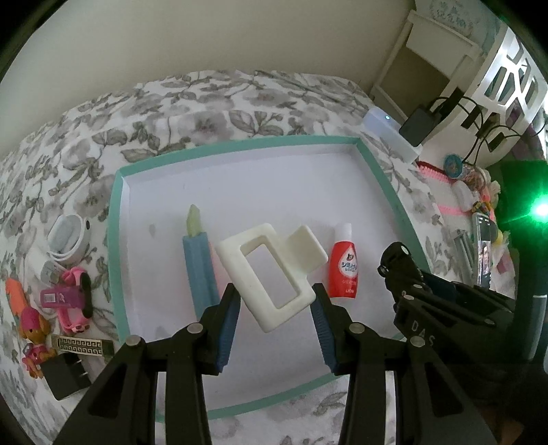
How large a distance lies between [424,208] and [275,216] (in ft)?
0.772

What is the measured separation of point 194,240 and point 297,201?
115 millimetres

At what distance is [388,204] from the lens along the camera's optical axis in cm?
22.4

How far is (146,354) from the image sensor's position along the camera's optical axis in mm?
62

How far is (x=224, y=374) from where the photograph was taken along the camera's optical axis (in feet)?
0.465

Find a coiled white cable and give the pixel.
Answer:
(69, 236)

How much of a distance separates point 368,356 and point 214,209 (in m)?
0.176

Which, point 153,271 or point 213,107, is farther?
point 213,107

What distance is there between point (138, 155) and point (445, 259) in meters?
0.440

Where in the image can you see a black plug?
(67, 376)

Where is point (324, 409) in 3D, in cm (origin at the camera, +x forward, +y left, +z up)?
(14.0, -4.7, -16.0)

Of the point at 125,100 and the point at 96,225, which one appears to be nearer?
the point at 96,225

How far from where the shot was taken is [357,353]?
0.066 metres

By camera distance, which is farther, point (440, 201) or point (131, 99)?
point (440, 201)

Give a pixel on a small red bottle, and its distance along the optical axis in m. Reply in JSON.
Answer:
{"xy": [343, 270], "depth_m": 0.172}

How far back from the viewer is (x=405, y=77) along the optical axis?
1.091 ft

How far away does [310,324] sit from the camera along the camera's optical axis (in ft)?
0.556

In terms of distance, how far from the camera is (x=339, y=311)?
0.091m

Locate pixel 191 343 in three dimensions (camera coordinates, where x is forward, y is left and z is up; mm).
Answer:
(68, 31, -41)

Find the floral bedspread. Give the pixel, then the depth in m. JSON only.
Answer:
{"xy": [205, 102], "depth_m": 0.263}

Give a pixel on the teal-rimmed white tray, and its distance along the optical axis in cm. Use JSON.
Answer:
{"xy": [116, 239], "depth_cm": 14.8}

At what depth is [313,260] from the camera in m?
0.107
